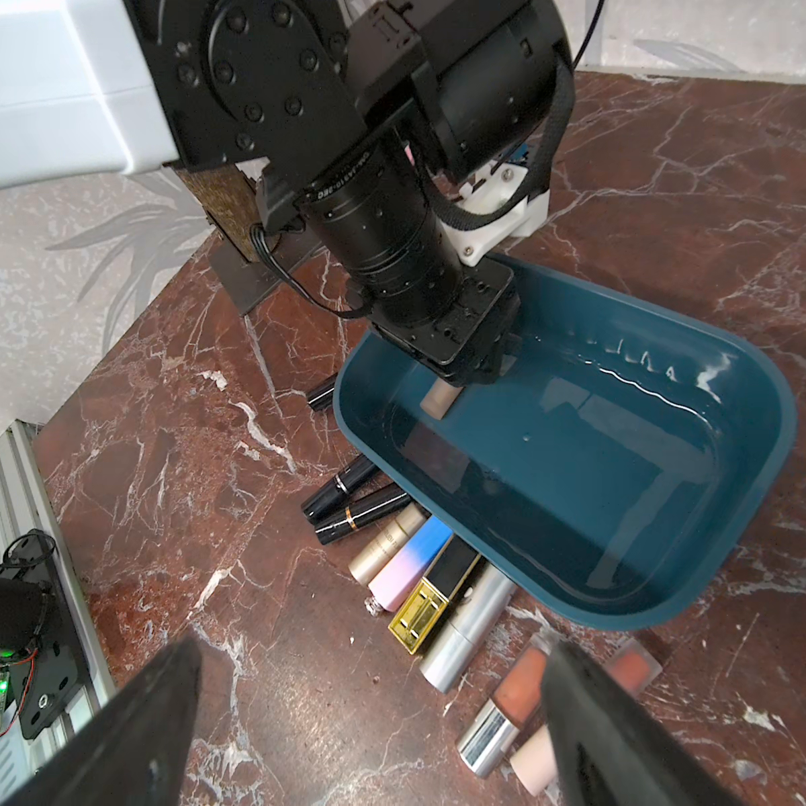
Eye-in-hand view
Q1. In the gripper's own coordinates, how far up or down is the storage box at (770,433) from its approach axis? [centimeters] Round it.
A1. 2 cm down

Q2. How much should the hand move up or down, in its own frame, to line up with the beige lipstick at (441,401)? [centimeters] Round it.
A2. 7 cm down

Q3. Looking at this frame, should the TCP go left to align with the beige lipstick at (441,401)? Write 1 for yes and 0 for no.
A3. 0

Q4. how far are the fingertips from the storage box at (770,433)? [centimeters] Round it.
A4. 24 cm

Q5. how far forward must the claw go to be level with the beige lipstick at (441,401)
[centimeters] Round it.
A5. 26 cm

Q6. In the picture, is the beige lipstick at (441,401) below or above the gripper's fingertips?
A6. above

